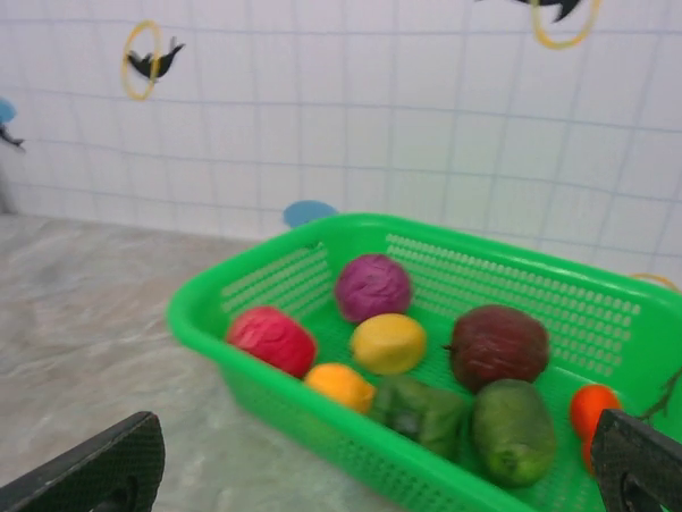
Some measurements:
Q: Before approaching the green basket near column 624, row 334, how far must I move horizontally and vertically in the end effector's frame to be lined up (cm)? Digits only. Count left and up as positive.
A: (-20.8, -13.2)
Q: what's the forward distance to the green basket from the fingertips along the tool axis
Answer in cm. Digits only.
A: 23.8
